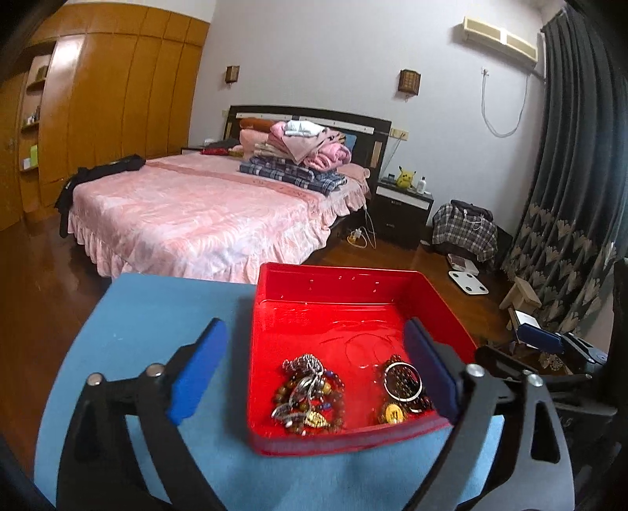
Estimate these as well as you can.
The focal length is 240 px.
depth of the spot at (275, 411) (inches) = 7.2
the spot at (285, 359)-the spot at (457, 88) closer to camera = spot at (285, 359)
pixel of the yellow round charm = (393, 413)
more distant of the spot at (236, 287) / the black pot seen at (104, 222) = black pot not found
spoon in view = no
